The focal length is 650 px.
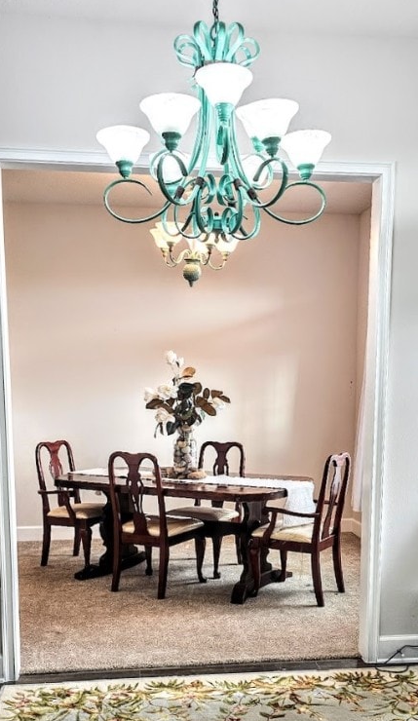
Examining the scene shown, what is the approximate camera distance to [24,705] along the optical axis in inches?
110

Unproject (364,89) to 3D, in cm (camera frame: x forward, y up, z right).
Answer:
(309, 130, 75)

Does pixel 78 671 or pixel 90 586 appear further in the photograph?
pixel 90 586

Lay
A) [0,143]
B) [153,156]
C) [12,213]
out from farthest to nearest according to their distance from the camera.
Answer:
[12,213], [0,143], [153,156]

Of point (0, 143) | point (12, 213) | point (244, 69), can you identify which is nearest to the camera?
point (244, 69)

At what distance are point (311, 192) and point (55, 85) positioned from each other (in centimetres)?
263

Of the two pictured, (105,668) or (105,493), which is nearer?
(105,668)

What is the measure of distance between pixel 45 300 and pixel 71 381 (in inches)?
29.3

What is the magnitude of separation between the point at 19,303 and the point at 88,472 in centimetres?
169

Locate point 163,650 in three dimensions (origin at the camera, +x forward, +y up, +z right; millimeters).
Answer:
(3364, -1506, -238)

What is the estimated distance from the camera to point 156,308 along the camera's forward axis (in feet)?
18.8

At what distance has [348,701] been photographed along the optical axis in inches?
112

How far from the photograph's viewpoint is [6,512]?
299 cm

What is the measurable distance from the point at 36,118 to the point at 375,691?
3.02 meters

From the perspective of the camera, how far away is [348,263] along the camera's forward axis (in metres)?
5.90

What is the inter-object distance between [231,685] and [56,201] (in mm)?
4070

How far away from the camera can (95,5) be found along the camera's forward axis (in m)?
2.80

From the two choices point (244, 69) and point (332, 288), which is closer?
point (244, 69)

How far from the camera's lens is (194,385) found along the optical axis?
4.45m

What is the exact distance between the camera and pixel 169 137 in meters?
1.95

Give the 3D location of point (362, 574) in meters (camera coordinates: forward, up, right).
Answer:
(3.27, -1.08, 0.78)

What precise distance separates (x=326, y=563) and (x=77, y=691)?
259 centimetres

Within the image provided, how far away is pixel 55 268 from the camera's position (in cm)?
564
